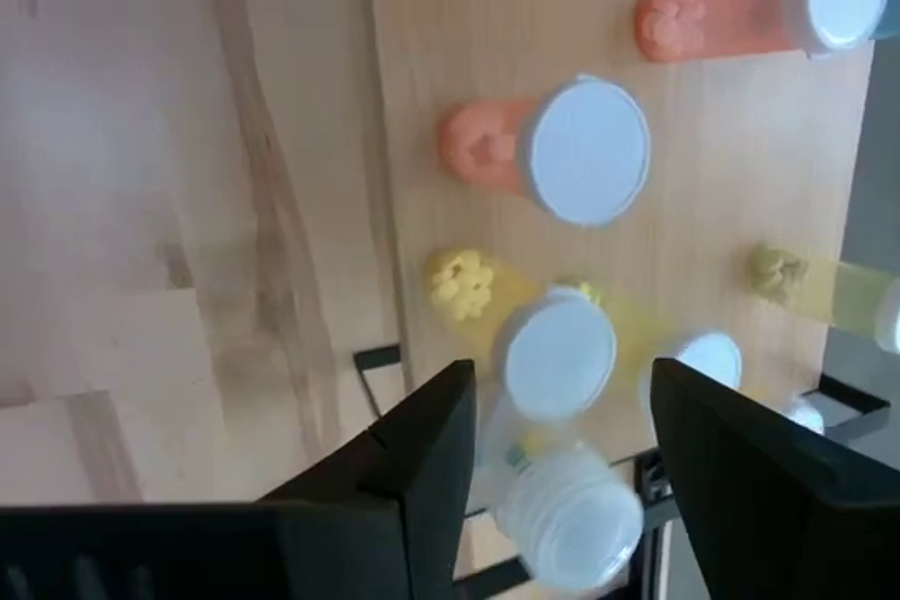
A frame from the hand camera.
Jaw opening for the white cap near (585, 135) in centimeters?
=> Probably around 2.7 centimetres.
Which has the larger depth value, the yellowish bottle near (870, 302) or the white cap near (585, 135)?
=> The yellowish bottle is more distant.
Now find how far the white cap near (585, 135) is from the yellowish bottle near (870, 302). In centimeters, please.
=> It comes to 12.9 centimetres.
